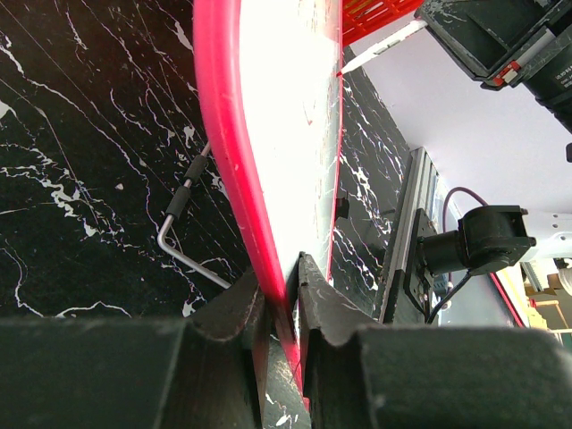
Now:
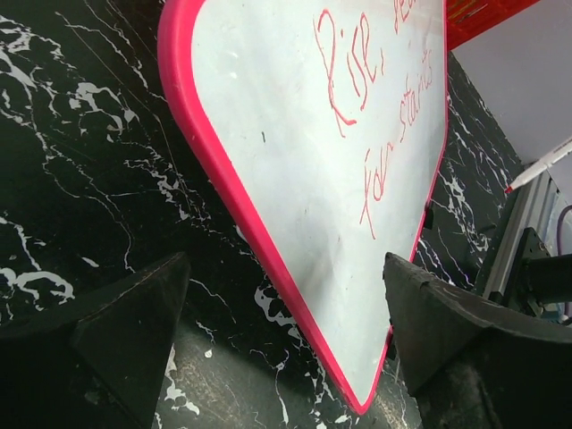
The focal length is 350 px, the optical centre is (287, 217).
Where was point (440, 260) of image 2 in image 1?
[354, 247]
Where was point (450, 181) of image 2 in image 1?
[356, 171]
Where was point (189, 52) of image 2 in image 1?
moved
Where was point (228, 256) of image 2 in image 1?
[149, 271]
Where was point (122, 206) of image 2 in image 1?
[5, 226]
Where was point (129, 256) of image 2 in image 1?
[22, 290]
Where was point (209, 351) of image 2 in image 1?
hidden
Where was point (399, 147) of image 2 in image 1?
[324, 145]
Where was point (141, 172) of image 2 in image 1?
[28, 181]
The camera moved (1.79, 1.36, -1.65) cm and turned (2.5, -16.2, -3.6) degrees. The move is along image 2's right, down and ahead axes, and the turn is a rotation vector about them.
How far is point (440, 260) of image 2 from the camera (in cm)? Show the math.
In image 1: (354, 247)
Lens distortion: small
Without the rotation = (354, 247) rotated by (-2.5, 16.2, 3.6) degrees = (463, 274)
Parallax in x = 463 - 440 = 23 px
Pixels from centre = 463 - 287 = 176 px
Depth = (focal length * move right - pixels from centre * move ahead) / parallax = (350 * 1.79 - 176 * (-1.65)) / 23 = (626.5 - (-290.4)) / 23 = 916.9 / 23 = 39.9 cm
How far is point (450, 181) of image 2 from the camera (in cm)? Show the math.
In image 1: (356, 171)
Lens distortion: small
Without the rotation = (356, 171) rotated by (-2.5, 16.2, 3.6) degrees = (470, 191)
Parallax in x = 470 - 450 = 20 px
Pixels from centre = 470 - 287 = 183 px
Depth = (focal length * move right - pixels from centre * move ahead) / parallax = (350 * 1.79 - 183 * (-1.65)) / 20 = (626.5 - (-301.95)) / 20 = 928.45 / 20 = 46.4 cm
